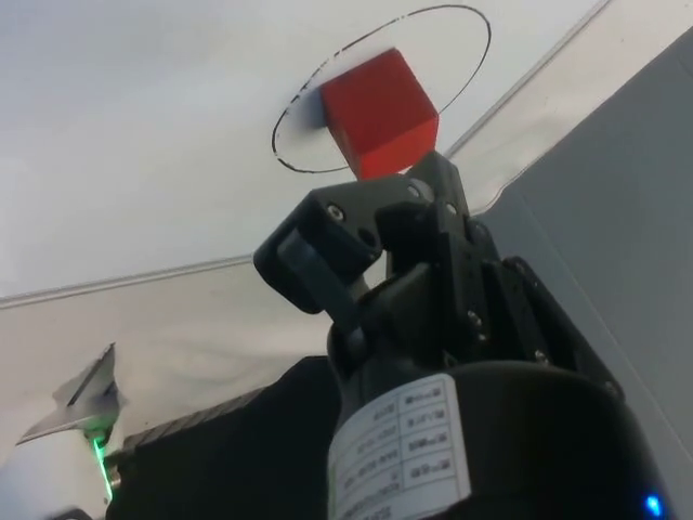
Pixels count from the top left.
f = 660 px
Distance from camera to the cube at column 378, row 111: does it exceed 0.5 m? no
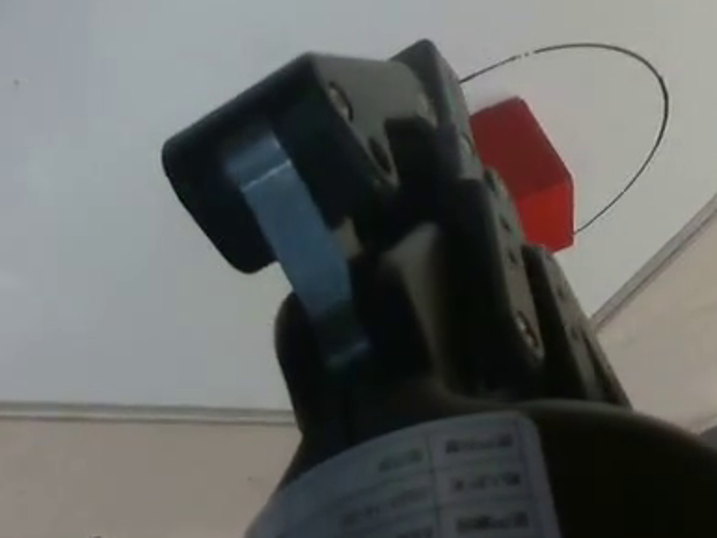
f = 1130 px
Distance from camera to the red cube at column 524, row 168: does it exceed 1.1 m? no
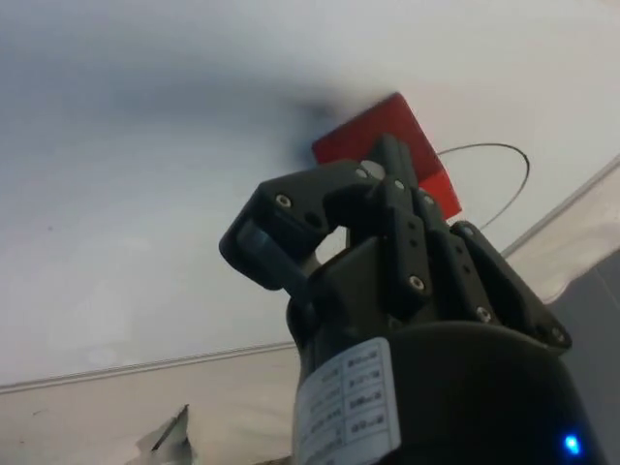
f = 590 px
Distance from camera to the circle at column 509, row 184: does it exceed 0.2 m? yes
